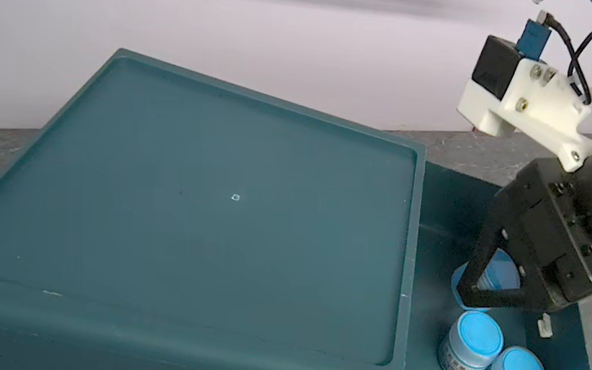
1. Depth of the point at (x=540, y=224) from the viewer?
It's roughly 9.7 inches from the lens.
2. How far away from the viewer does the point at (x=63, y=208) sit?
Roughly 10.6 inches.
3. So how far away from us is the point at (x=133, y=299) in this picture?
9.4 inches from the camera.
